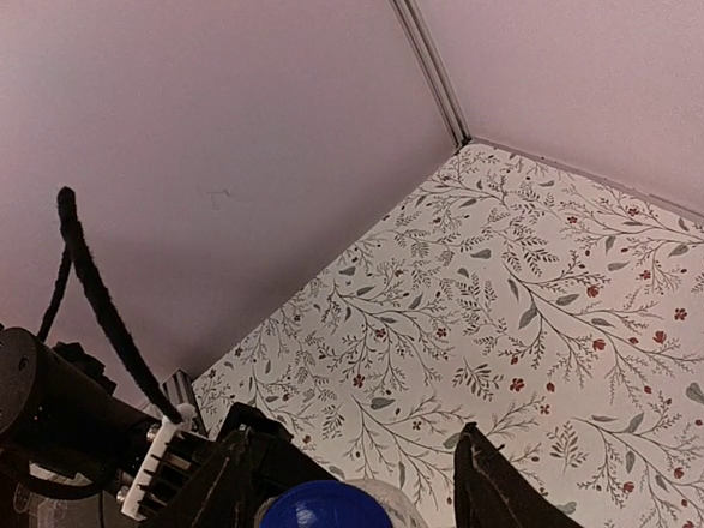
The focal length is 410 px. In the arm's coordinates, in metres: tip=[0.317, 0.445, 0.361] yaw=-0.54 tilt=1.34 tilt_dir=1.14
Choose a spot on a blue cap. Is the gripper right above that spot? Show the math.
Blue cap: pixel (322, 508)
Where the gripper would land: below the image
Error right in the image ≈ -0.001 m
Error up in the image ≈ -0.018 m, after correcting for the viewing angle (in raw pixels, the point is above the landing spot)
Image right, in the arm's axes = (cos(yaw), sin(yaw)) = (cos(-0.54), sin(-0.54)) = (0.858, -0.514)
Image up, in the arm's axes = (-sin(yaw), cos(yaw)) = (0.514, 0.858)
Move = error right × image right + error up × image up = -0.001 × (0.858, -0.514) + (-0.018) × (0.514, 0.858) = (-0.010, -0.015) m
Target = tip + move = (0.317, 0.445) + (-0.010, -0.015) = (0.307, 0.430) m
Length of the move = √((-0.010)² + (-0.015)²) = 0.018 m
Lined up (within 0.02 m)? 0.018 < 0.02, so yes
